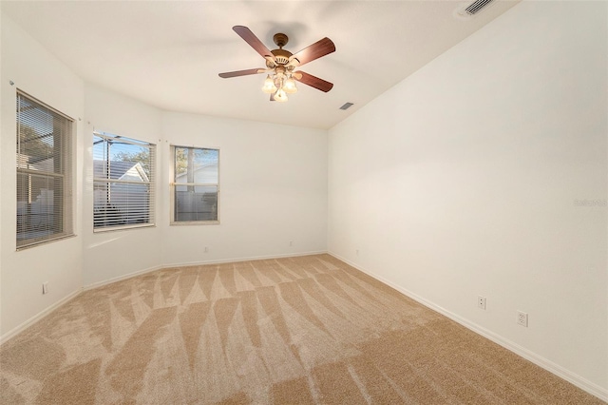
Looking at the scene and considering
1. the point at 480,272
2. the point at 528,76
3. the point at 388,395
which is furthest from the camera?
the point at 480,272

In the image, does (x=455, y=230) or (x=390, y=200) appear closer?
(x=455, y=230)

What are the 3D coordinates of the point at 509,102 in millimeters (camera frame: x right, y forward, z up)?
(1848, 1982, 901)

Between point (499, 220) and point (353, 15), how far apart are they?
7.58ft

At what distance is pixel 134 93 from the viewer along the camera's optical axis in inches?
138

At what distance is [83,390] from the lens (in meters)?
1.52

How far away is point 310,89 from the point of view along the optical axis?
338cm

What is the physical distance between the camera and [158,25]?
212 cm

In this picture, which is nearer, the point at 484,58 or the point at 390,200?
the point at 484,58

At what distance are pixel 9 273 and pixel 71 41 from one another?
243cm

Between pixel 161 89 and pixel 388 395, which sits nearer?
pixel 388 395

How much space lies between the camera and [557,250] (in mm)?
1703

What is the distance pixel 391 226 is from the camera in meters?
3.37

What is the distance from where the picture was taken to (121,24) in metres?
2.12

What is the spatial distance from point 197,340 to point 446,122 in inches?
138

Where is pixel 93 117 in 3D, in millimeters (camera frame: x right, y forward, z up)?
(-3118, 3270, 1260)

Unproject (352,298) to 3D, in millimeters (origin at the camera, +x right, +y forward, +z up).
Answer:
(651, 2936, -1283)

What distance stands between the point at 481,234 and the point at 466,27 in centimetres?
205

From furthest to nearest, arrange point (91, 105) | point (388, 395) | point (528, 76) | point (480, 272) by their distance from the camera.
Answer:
1. point (91, 105)
2. point (480, 272)
3. point (528, 76)
4. point (388, 395)

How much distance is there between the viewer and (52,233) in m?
2.73

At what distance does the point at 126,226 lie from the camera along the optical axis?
3707mm

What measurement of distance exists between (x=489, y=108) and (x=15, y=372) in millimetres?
4593

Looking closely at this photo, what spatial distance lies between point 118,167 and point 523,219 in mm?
5272
